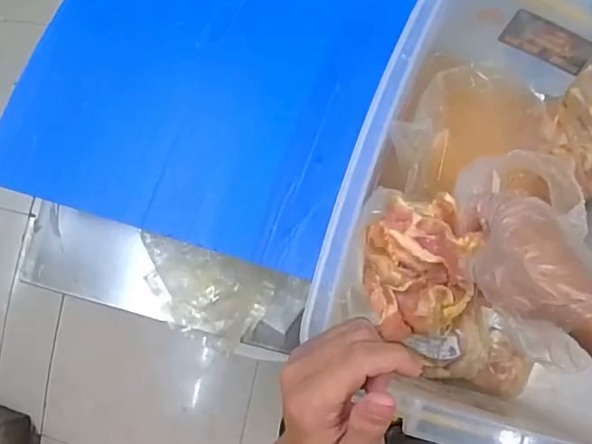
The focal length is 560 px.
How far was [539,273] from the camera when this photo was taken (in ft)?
1.179

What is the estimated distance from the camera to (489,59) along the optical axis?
0.589 metres

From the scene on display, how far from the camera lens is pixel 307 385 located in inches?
11.88

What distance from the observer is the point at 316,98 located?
56.9cm

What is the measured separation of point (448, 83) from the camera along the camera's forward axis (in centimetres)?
59.6

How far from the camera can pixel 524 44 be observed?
539 millimetres

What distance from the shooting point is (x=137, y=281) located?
0.617 meters

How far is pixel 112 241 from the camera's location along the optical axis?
629mm

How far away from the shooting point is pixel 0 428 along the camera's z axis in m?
1.198
